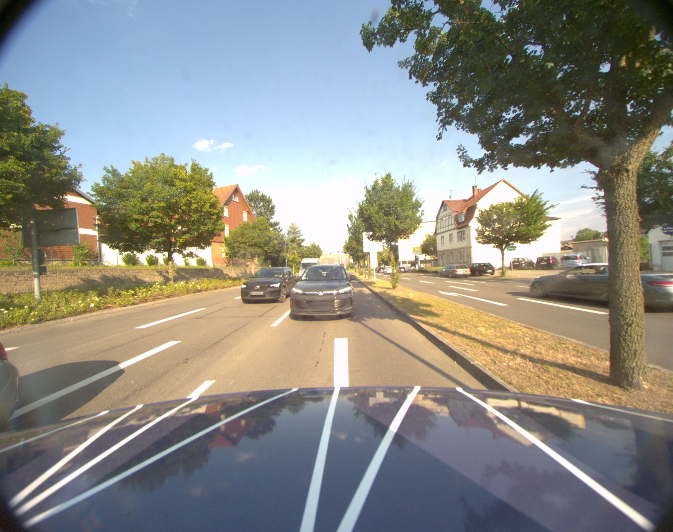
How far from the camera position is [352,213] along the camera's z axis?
24576 millimetres

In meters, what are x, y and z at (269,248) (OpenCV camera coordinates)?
(-7.48, -2.17, 25.71)

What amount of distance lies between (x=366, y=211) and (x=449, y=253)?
32103mm

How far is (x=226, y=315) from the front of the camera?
8789 millimetres

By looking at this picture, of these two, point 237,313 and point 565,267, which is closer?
point 237,313

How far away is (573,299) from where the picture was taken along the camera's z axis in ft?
26.8

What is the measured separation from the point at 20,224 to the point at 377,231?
1548 centimetres

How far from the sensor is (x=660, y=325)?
5701 millimetres

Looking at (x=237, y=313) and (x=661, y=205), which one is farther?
(x=661, y=205)

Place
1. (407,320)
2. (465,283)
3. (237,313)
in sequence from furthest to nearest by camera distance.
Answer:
(465,283)
(237,313)
(407,320)

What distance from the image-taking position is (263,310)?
9614mm

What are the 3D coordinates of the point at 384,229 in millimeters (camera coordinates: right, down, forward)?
(2244, -1886, 11359)

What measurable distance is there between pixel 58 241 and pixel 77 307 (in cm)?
263

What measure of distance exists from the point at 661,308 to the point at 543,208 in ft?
56.7

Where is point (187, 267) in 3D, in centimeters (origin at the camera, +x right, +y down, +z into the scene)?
(-1699, -14, 2668)

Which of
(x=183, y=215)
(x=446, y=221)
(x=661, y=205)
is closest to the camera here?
(x=661, y=205)

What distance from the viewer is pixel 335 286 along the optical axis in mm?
7269

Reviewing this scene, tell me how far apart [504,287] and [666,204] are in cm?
727

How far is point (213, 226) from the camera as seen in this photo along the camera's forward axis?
15.6 m

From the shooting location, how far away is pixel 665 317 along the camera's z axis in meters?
5.94

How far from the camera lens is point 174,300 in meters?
12.6

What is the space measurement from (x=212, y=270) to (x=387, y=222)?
24.0m
